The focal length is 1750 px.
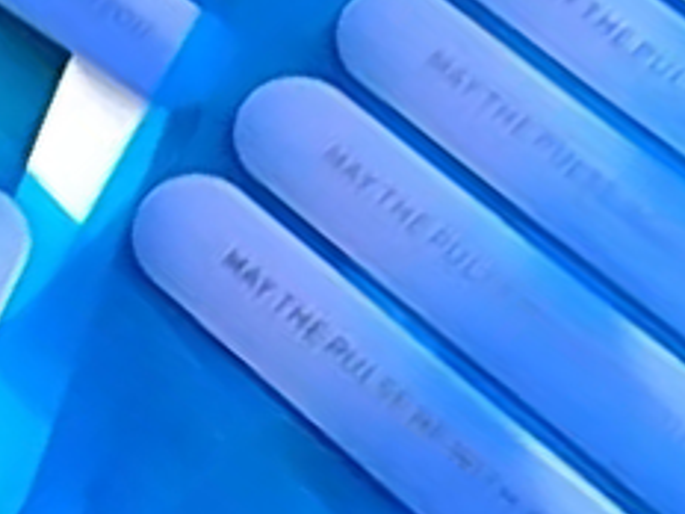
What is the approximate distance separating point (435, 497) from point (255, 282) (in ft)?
0.07

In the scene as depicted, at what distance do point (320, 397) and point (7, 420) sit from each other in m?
0.03

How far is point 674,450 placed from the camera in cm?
13.2

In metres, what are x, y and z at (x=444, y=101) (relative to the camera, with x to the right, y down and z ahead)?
(0.008, -0.012, 0.144)

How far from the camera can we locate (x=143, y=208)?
0.14 metres

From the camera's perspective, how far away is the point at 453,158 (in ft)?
0.47

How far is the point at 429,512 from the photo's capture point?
0.13 m

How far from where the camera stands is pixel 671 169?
0.14 metres

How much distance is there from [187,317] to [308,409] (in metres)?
0.01

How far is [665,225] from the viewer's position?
0.461 feet

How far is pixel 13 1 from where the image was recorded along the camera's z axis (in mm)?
154

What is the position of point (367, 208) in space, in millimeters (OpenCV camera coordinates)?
(2, -4, 140)

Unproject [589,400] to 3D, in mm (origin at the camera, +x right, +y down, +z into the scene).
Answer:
(18, 11, 134)

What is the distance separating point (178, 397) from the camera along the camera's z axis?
5.37 inches

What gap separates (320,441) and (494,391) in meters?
0.01

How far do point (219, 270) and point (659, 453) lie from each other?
0.04m

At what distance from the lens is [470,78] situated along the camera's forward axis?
0.14m
